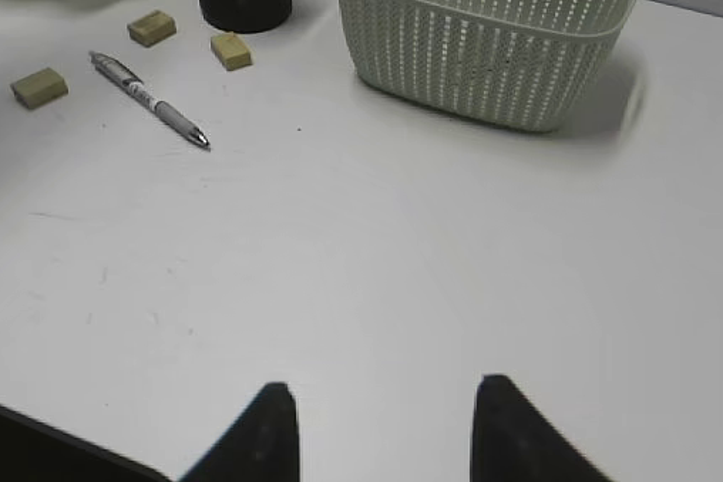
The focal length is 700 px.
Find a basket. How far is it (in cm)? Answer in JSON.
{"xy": [486, 30], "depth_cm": 45.2}
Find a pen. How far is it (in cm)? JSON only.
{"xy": [147, 95], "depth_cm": 52.0}
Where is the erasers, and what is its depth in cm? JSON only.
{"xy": [39, 87], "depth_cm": 51.3}
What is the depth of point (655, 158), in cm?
50.4
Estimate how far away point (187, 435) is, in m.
0.362
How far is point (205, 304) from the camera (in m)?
0.412
